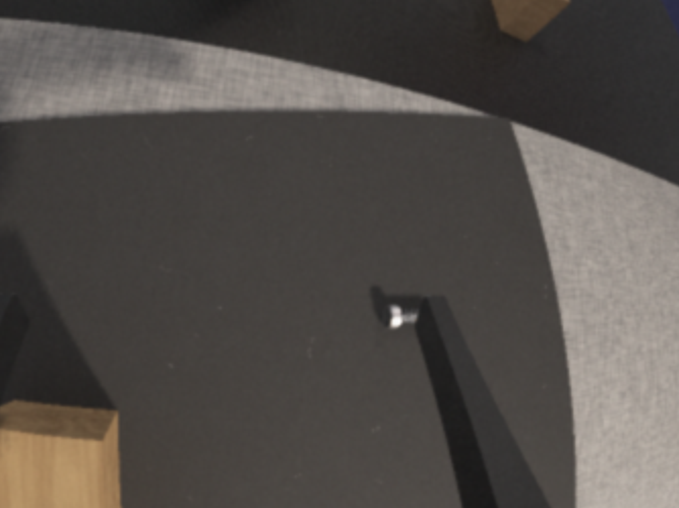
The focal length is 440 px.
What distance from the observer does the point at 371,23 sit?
59.41 inches

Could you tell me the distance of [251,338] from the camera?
19.0 centimetres

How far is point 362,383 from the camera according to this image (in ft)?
0.678

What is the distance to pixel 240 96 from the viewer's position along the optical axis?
0.214 meters

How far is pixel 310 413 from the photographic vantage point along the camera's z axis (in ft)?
0.636

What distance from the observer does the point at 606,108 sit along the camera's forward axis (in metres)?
2.094

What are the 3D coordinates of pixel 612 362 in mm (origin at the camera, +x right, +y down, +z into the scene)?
(209, 87, 291)

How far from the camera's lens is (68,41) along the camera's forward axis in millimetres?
180

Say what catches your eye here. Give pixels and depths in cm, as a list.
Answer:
- bolt (395,315): 20.7 cm

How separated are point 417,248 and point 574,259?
5.51 inches

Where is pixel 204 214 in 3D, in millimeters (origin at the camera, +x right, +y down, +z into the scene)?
(-61, -17, 192)

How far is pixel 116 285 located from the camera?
171 millimetres
